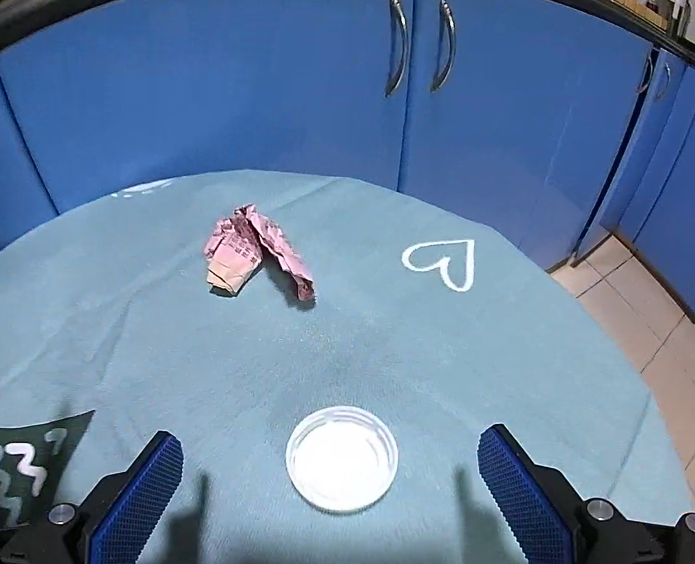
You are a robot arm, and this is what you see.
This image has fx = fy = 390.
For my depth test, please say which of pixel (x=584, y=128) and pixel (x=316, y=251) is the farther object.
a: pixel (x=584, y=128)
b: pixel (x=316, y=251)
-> a
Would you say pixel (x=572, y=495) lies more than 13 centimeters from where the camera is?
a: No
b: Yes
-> a
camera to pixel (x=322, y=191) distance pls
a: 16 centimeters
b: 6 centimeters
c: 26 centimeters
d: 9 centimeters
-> c
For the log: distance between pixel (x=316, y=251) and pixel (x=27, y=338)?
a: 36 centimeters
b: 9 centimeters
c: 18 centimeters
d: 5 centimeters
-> c
